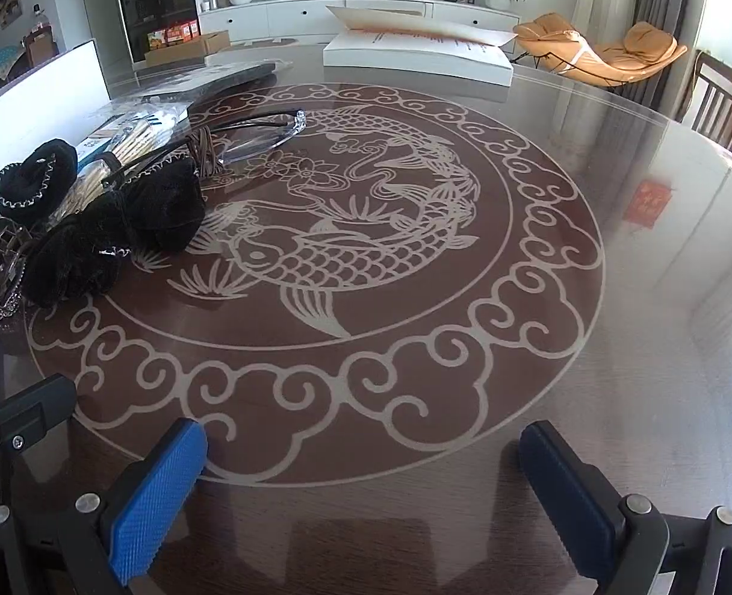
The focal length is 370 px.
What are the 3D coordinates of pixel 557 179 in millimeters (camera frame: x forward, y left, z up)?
(217, -128, 80)

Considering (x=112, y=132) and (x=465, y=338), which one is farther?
(x=112, y=132)

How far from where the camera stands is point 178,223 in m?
0.145

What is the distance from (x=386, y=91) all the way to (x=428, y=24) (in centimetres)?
16.9

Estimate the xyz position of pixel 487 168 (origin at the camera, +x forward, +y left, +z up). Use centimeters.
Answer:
(21.8, -7.7, 8.2)

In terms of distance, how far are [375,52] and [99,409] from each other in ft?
1.311

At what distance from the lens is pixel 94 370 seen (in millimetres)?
125

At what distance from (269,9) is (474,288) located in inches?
117.88

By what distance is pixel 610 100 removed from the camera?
37.5 centimetres

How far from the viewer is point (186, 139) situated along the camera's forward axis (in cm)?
19.0

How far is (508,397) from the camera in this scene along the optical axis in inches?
4.87

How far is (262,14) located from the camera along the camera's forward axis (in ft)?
6.970

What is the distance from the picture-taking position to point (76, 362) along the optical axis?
127mm

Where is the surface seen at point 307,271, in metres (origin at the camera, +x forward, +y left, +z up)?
(0.159, 0.025, 0.011)

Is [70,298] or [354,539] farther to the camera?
[70,298]

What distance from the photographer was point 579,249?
0.175 metres

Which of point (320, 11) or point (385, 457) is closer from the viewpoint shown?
point (385, 457)

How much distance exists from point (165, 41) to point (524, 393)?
3.277 m

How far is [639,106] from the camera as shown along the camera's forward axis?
0.394 meters

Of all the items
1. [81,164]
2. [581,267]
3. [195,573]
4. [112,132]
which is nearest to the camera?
[195,573]

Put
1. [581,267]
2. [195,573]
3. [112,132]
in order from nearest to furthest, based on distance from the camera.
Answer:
[195,573], [581,267], [112,132]

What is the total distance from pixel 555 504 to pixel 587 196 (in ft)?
0.666

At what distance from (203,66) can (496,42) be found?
38.8 cm
